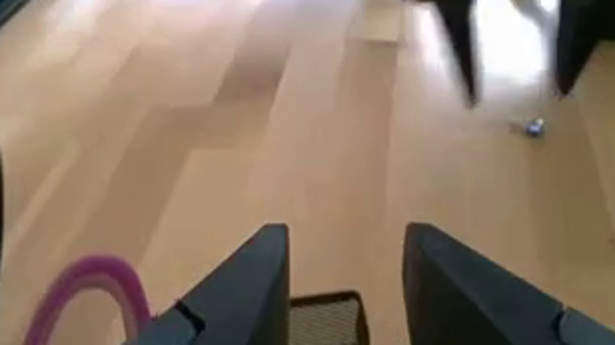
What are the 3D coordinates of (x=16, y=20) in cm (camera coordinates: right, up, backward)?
(-28.3, 14.7, -60.9)

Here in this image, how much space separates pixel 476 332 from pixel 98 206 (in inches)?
14.79

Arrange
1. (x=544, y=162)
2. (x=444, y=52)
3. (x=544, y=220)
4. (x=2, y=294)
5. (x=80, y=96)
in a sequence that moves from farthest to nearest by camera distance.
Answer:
(x=444, y=52), (x=80, y=96), (x=544, y=162), (x=544, y=220), (x=2, y=294)

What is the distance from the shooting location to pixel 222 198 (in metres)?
0.426

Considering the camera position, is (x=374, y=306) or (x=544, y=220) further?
(x=544, y=220)

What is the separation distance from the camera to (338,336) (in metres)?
0.308

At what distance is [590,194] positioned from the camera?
430mm

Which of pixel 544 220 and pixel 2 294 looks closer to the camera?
pixel 2 294

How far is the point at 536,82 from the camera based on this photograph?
1.736 ft

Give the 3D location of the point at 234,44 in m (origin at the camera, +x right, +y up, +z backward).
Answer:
(-0.066, 0.115, -0.575)

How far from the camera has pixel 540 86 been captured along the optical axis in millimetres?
524

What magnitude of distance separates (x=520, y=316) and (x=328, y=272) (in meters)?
0.308

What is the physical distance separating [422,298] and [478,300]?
1.5 cm

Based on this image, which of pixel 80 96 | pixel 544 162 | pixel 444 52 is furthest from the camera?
pixel 444 52

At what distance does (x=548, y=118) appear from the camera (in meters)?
0.492

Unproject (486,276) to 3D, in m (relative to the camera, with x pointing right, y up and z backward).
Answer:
(0.023, -0.014, -0.087)

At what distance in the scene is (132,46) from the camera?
572 mm

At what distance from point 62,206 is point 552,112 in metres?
0.361

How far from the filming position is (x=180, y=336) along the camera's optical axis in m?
0.068

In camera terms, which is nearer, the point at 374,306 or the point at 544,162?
the point at 374,306

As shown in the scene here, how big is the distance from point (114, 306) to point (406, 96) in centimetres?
27.8

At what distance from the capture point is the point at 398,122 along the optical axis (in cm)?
48.8

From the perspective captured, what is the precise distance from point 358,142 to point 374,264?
0.115 metres
